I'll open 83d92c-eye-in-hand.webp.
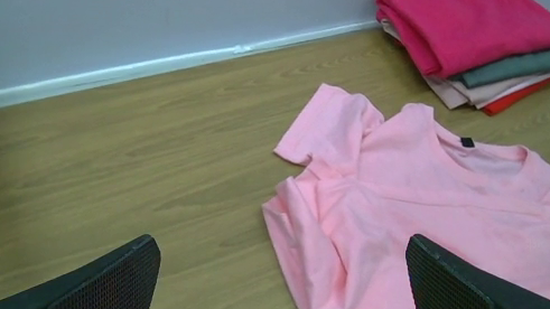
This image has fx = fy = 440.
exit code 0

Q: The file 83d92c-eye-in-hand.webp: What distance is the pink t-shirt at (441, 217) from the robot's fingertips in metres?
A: That's about 0.430 m.
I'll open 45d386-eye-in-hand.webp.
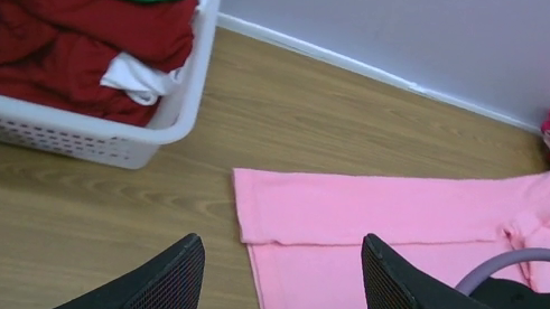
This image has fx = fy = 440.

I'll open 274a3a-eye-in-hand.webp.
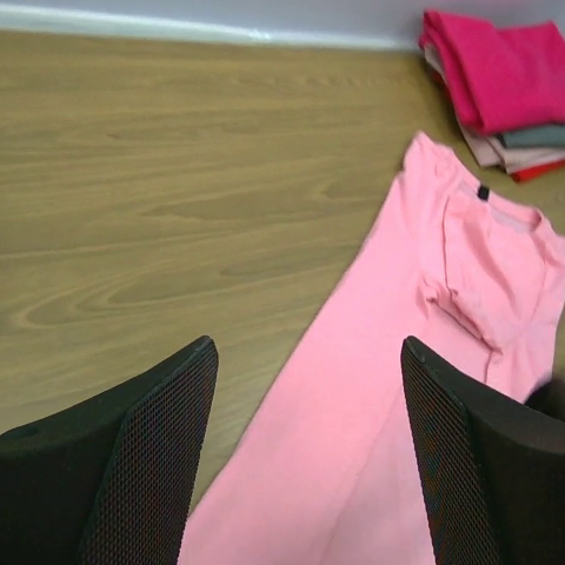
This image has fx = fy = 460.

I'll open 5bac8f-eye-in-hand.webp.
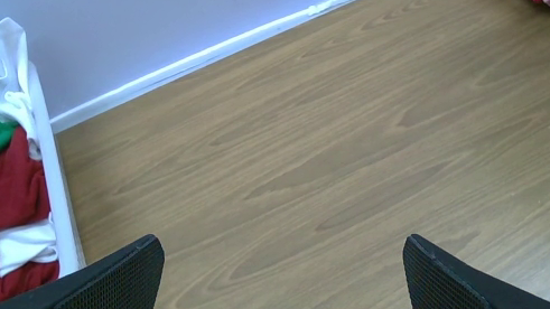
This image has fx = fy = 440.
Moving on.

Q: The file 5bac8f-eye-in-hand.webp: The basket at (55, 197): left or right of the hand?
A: Confirmed: left.
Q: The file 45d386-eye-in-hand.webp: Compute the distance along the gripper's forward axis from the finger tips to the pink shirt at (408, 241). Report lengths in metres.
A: The pink shirt at (408, 241) is 0.221 m ahead.
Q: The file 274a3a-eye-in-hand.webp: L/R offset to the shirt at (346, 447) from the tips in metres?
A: 0.024 m right, roughly.
